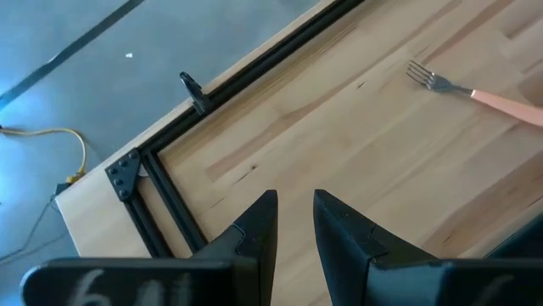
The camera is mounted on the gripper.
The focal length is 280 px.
> Right or left — which way should the gripper go to line up with the black frame rail @ column 142, row 157?
left
> From the fork @ column 527, row 113, in which camera directions and by how much does the black frame rail @ column 142, row 157 lie? Left/right, up/down, forward/back please.
left 0.535 meters, down 0.058 meters, forward 0.065 meters
